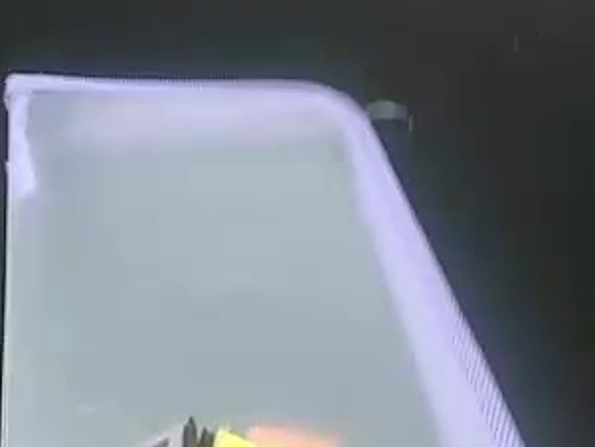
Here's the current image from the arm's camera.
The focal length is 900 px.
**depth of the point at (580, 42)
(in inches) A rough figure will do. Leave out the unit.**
16

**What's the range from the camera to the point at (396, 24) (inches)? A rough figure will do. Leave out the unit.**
15

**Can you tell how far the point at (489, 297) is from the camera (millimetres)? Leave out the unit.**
303

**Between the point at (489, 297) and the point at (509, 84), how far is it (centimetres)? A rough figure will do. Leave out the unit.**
12

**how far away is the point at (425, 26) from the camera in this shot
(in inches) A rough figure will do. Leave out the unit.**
15

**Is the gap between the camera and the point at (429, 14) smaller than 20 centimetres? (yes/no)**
No

